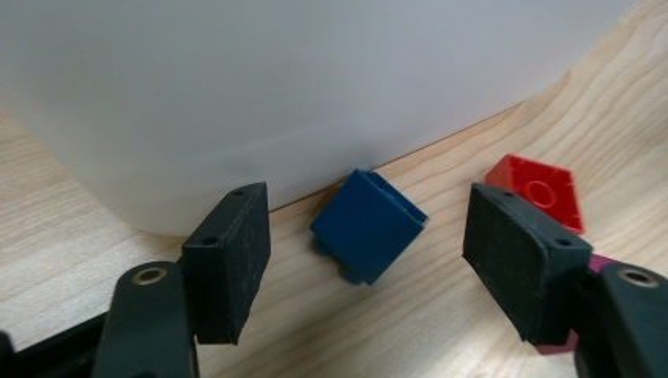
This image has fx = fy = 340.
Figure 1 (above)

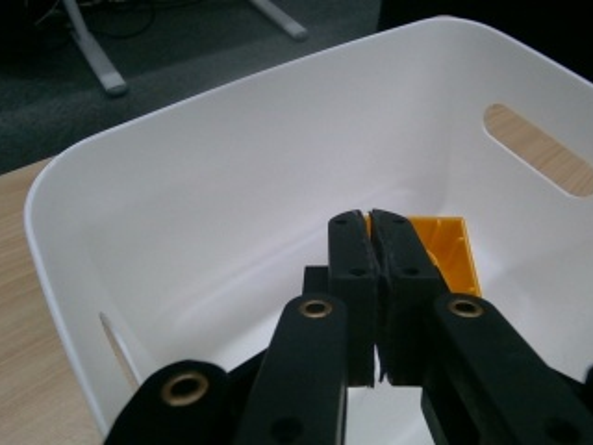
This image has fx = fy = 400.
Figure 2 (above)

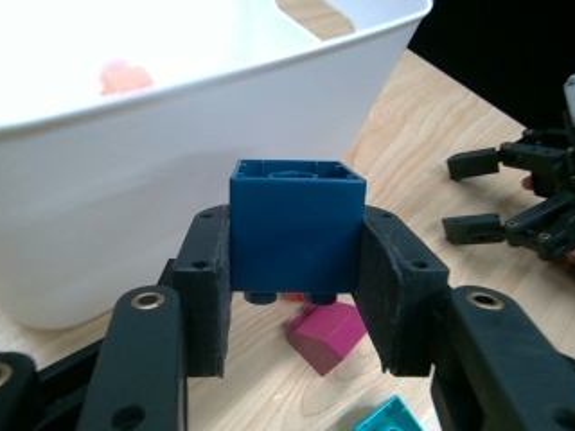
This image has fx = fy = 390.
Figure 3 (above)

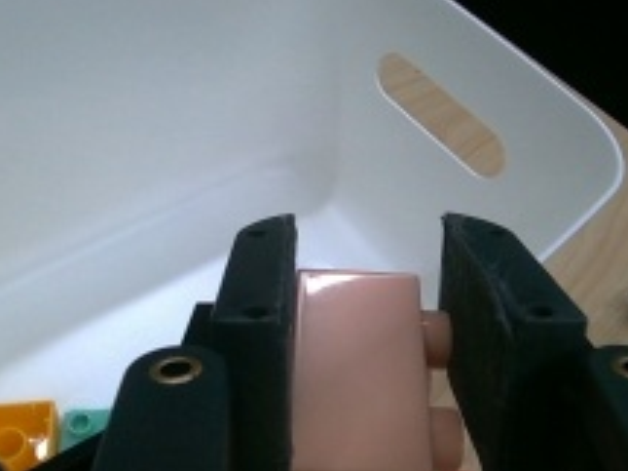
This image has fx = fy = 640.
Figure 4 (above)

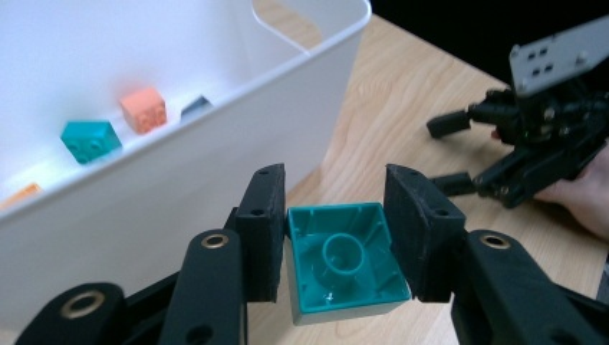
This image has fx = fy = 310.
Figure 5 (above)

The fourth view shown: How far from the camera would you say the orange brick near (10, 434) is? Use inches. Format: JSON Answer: {"estimate_in": 9}
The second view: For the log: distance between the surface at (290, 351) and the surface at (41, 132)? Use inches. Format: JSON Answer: {"estimate_in": 60}
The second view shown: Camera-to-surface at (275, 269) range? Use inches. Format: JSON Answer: {"estimate_in": 12}
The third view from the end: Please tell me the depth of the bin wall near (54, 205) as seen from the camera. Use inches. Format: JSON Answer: {"estimate_in": 5}
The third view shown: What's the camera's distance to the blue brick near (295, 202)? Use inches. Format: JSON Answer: {"estimate_in": 4}
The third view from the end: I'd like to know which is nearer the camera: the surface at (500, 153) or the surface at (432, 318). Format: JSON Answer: {"estimate": "surface at (432, 318)"}
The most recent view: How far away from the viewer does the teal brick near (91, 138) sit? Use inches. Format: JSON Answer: {"estimate_in": 10}
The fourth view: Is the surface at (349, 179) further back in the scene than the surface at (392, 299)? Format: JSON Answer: {"estimate": true}
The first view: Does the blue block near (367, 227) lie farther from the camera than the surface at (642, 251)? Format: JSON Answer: {"estimate": false}
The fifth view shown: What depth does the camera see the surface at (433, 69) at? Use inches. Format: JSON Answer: {"estimate_in": 17}
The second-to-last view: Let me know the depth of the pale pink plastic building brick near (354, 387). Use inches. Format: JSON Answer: {"estimate_in": 4}
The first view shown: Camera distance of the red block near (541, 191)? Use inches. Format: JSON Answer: {"estimate_in": 6}
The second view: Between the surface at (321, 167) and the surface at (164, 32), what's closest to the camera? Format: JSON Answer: {"estimate": "surface at (321, 167)"}
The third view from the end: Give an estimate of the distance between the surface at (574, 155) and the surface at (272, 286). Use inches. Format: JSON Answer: {"estimate_in": 12}
